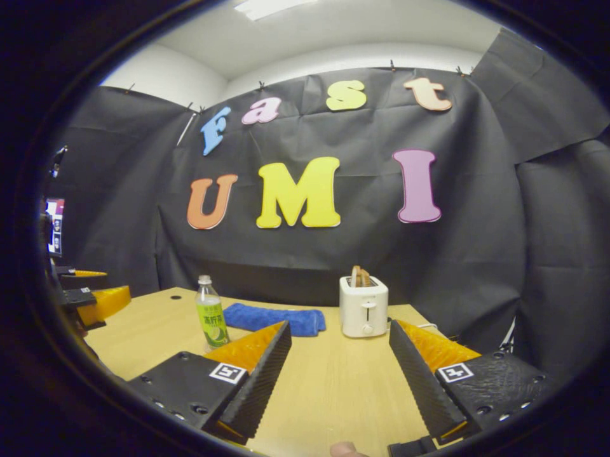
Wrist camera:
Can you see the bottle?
yes
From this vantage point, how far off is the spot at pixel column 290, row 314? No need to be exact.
27 inches
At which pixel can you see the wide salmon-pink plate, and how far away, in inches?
I can't tell, because I don't see any wide salmon-pink plate.
